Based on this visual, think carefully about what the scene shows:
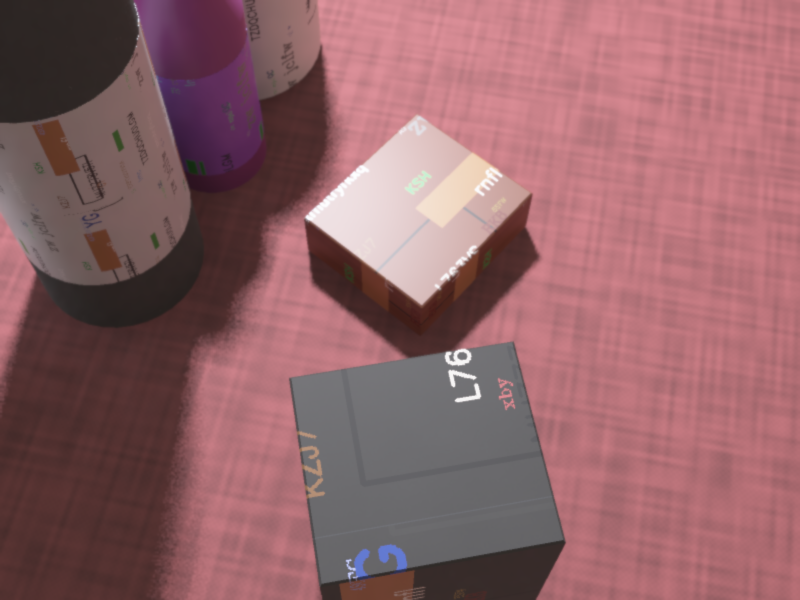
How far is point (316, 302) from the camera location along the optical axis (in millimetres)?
495

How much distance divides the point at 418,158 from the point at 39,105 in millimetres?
194

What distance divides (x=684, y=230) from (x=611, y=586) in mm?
177

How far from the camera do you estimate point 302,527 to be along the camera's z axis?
44.4 cm

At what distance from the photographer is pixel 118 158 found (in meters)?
0.391

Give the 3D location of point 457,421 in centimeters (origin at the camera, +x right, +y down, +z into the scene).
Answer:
(1.8, 3.7, 33.0)

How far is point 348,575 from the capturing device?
1.010ft

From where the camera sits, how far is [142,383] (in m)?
0.475

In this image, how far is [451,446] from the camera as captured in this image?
12.86 inches

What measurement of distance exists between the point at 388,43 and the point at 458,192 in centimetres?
12.2

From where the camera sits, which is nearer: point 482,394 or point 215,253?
point 482,394

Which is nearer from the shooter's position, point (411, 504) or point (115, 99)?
point (411, 504)

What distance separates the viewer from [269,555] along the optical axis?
1.440 feet

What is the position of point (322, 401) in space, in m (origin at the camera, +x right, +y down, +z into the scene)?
(-0.024, 0.031, 0.333)

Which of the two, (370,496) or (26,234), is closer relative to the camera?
(370,496)

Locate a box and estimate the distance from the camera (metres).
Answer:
[417, 223], 0.481 metres

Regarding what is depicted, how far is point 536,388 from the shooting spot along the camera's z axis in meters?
0.475

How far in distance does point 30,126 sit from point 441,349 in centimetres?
20.6
